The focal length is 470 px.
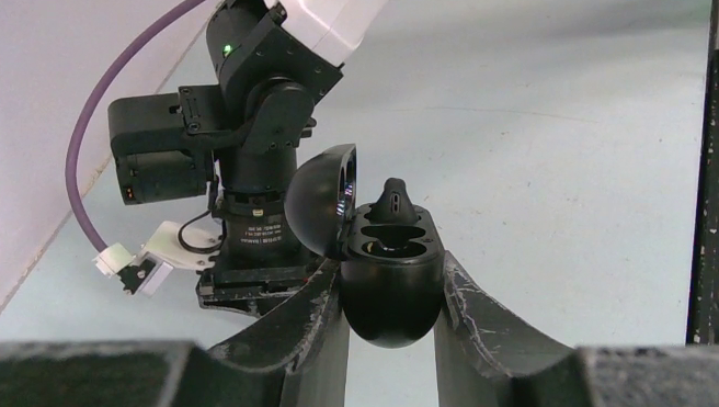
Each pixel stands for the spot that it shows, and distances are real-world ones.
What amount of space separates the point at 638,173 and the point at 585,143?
0.193 ft

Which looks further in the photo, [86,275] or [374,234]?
[86,275]

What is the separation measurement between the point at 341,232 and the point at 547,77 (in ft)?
1.566

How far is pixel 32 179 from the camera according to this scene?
62.3 centimetres

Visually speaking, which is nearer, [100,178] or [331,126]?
[331,126]

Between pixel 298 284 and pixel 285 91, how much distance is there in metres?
0.154

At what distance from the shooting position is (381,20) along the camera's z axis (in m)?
0.651

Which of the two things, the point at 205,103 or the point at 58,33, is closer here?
the point at 205,103

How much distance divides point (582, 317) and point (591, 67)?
0.284 metres

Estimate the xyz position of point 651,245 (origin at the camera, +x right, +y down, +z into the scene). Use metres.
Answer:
(0.252, 0.036, 0.384)

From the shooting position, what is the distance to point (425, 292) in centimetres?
10.3

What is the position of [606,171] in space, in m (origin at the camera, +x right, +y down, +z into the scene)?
(0.236, -0.030, 0.431)

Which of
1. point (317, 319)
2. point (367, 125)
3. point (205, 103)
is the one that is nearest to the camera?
point (317, 319)

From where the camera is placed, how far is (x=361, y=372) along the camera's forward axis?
0.412 m

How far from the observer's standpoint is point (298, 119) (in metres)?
0.303

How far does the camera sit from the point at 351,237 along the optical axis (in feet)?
0.365

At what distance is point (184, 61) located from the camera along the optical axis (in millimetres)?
760

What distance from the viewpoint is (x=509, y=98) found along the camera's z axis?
0.513 metres

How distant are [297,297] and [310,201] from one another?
0.021 meters

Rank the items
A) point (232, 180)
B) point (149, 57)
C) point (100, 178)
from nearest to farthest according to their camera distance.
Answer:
point (232, 180) < point (100, 178) < point (149, 57)

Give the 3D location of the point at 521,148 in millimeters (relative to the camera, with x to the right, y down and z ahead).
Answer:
(167, -57, 475)

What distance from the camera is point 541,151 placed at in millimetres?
465

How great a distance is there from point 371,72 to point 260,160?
1.036 feet
